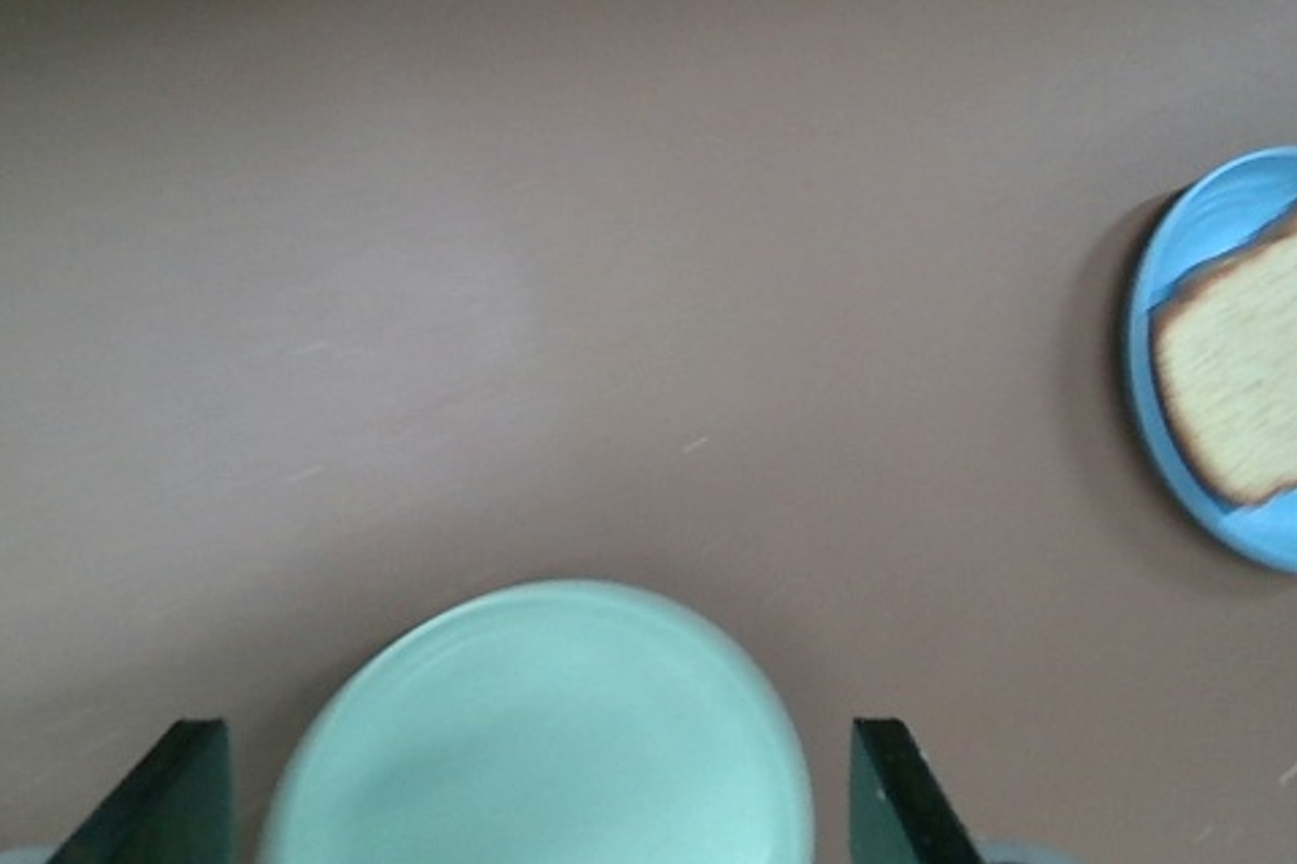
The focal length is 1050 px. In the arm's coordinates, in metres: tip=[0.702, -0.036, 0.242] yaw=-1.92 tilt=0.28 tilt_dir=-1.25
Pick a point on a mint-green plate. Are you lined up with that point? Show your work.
Mint-green plate: at (556, 786)
Spot straight below the gripper: (445, 560)
Offset right in the image ≈ 0.041 m
Offset up in the image ≈ -0.087 m
Image right, in the arm's axes = (cos(yaw), sin(yaw)) = (cos(-1.92), sin(-1.92)) = (-0.342, -0.940)
Image up, in the arm's axes = (-sin(yaw), cos(yaw)) = (0.940, -0.342)
Move = offset right × image right + offset up × image up = 0.041 × (-0.342, -0.940) + (-0.087) × (0.940, -0.342) = (-0.096, -0.009) m
Target = tip + move = (0.702, -0.036) + (-0.096, -0.009) = (0.606, -0.045) m
Distance to move = √((-0.096)² + (-0.009)²) = 0.096 m
Lined up (within 0.02 m)? 0.096 ≥ 0.02, so no
